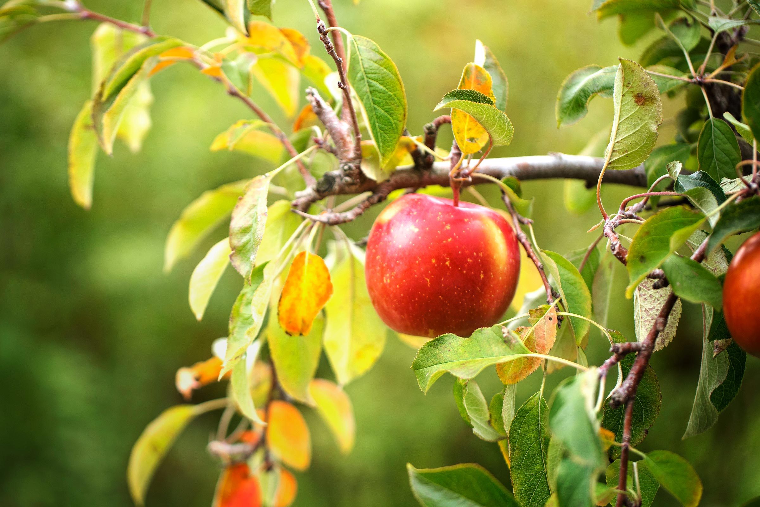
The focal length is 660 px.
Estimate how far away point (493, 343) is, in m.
0.257
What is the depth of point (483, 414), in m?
0.280
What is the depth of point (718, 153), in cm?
29.8
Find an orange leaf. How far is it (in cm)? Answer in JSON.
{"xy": [464, 120], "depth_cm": 28.9}
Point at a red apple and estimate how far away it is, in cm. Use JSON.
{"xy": [441, 265], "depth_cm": 31.5}
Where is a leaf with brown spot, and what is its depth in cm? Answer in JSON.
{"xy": [304, 293], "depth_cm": 31.4}
